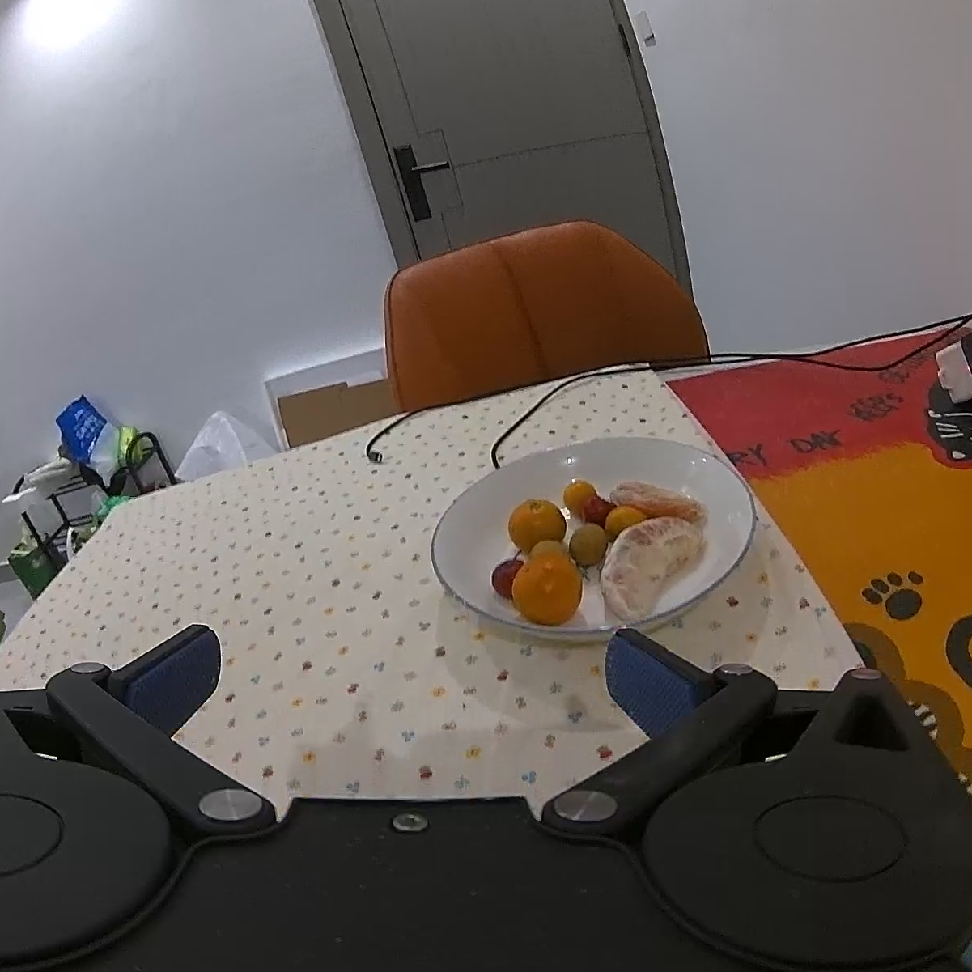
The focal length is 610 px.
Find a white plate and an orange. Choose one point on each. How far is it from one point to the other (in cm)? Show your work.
White plate: pixel (471, 541), depth ≈ 39.3 cm
Orange: pixel (547, 586), depth ≈ 31.3 cm
Difference in the image plane ≈ 3.7 cm
Depth difference = 39.3 - 31.3 = 8.0 cm
Total distance = √(difference in the image plane² + depth difference²) = √(3.7² + 8.0²) = 8.8 cm
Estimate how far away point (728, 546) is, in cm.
30.7
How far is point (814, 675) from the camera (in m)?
0.237
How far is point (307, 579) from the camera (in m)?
0.449
